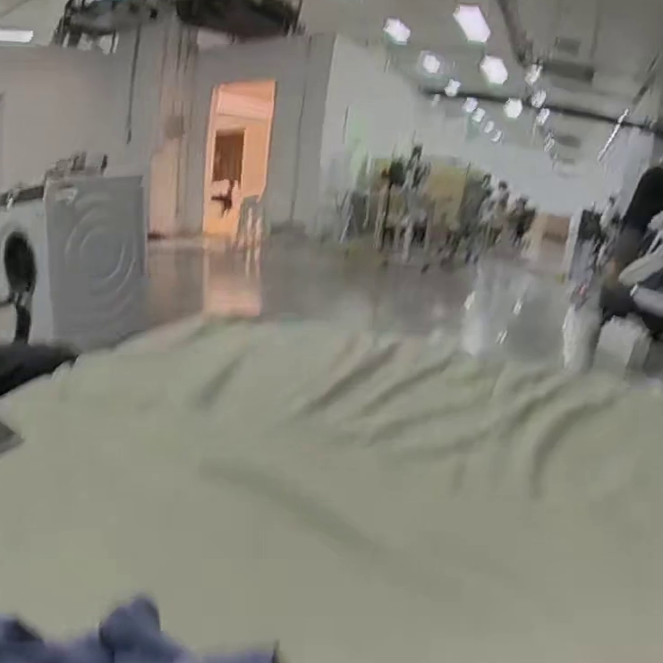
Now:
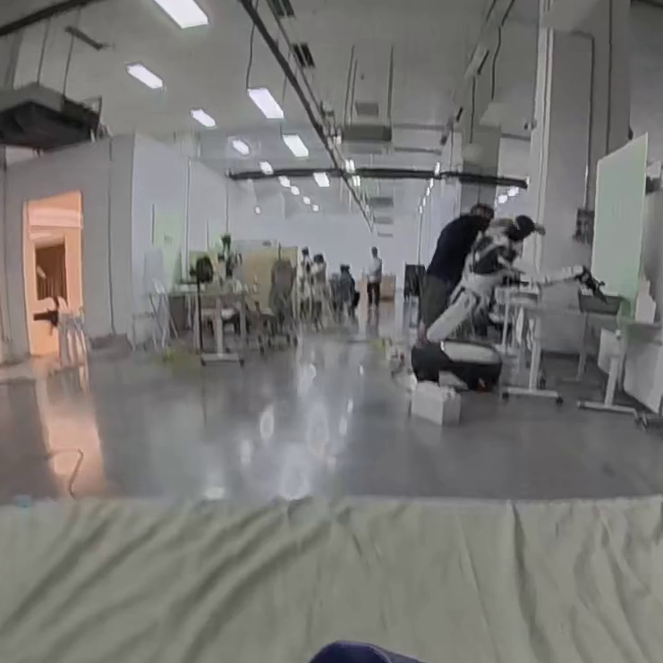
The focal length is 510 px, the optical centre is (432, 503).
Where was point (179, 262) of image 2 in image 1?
[364, 165]
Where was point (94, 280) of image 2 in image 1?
[279, 169]
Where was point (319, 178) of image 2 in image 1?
[511, 107]
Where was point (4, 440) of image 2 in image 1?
[172, 305]
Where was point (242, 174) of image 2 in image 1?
[432, 92]
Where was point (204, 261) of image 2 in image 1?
[397, 166]
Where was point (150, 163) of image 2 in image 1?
[347, 65]
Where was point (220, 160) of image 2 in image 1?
[412, 74]
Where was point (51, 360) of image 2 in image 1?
[225, 238]
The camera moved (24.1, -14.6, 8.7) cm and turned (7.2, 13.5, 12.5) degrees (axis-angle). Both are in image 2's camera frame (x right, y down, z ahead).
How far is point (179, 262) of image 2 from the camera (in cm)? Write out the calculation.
Same point in image 1: (364, 165)
Lens distortion: too large to triangulate
Depth by eye ~ 609.5 cm
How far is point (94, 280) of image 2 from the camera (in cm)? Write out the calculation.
Same point in image 1: (279, 169)
Lens distortion: too large to triangulate
Depth by eye ~ 536.9 cm
